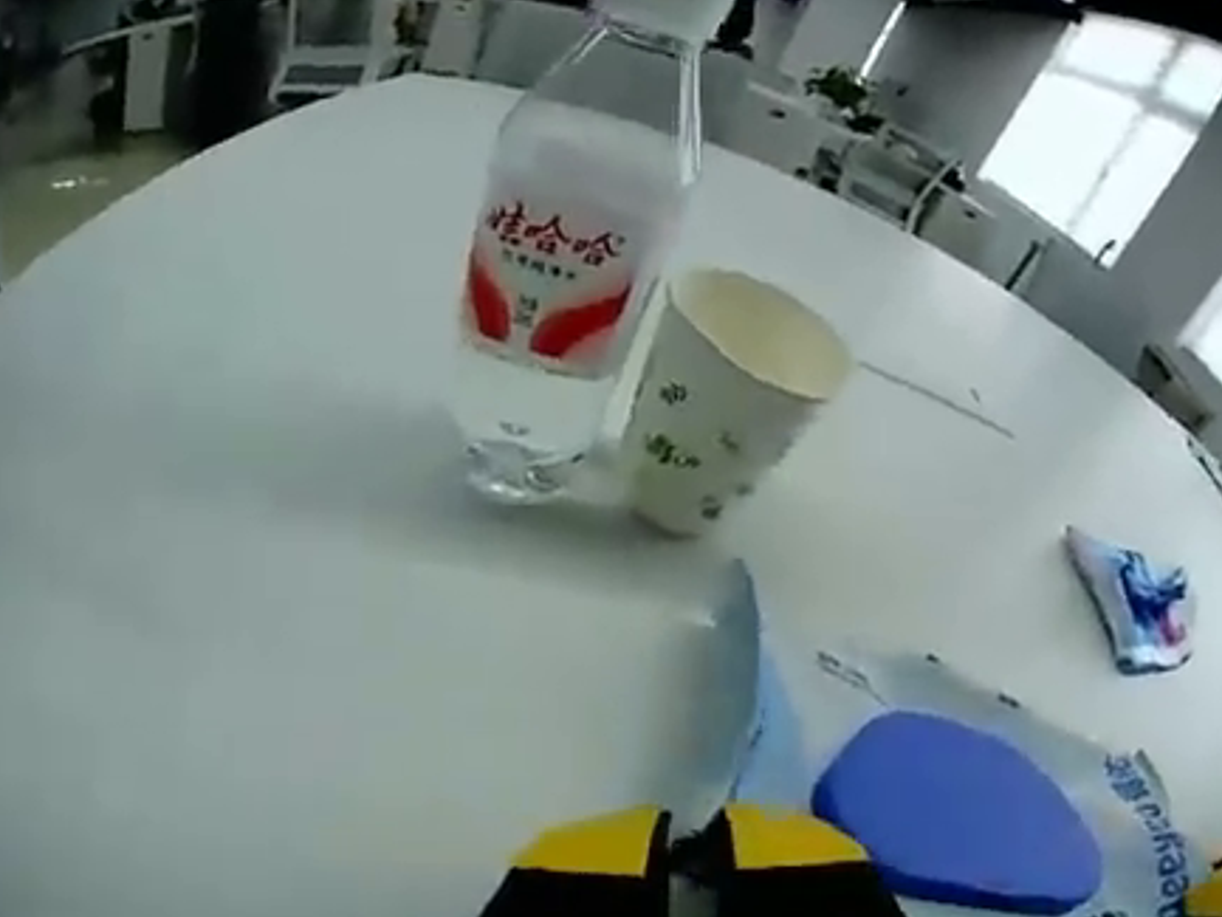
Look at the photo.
Q: How far should the jaws open to grab the paper cup? Answer in metres.
A: 0.053
Q: what's the real distance the white table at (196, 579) to the blue-and-white wipes packet at (958, 808)
Answer in metres.
A: 0.238
Q: wondering how long the paper cup is
Answer in metres.
A: 0.098
Q: What's the distance from my viewpoint to the small blue tissue pack? Answer in metres.
A: 0.307
Q: Could you estimate how far the white table is from the camera? Answer in metres.
A: 0.135
